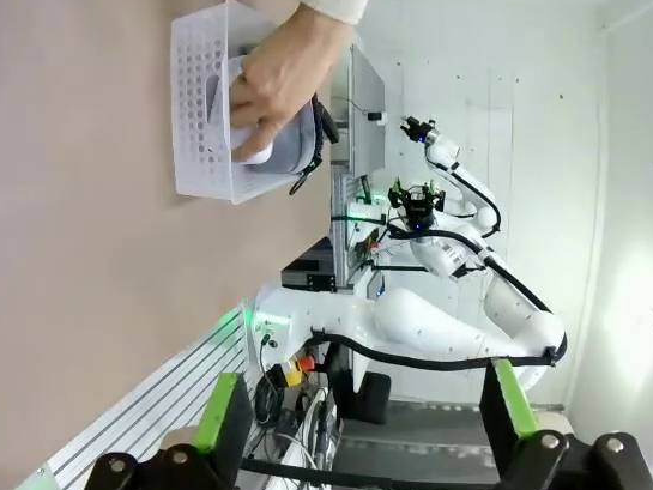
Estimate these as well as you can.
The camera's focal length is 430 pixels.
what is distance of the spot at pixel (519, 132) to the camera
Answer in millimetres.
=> 3094 millimetres
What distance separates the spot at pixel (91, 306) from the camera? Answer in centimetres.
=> 33.4 centimetres
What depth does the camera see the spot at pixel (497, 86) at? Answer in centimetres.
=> 304.1 centimetres
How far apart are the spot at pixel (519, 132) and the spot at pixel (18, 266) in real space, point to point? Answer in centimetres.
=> 344.2 centimetres
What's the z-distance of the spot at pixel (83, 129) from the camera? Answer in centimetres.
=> 31.0 centimetres
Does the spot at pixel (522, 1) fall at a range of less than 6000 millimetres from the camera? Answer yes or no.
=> yes
